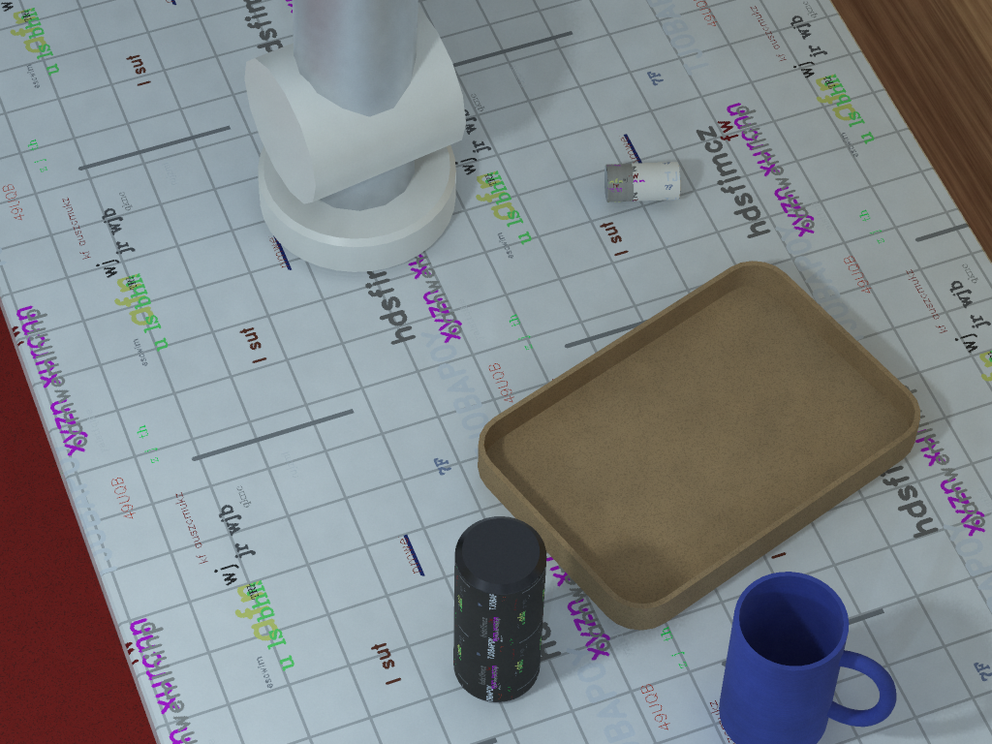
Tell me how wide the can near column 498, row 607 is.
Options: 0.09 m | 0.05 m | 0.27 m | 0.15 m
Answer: 0.05 m
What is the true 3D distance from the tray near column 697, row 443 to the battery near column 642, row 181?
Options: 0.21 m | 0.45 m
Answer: 0.21 m
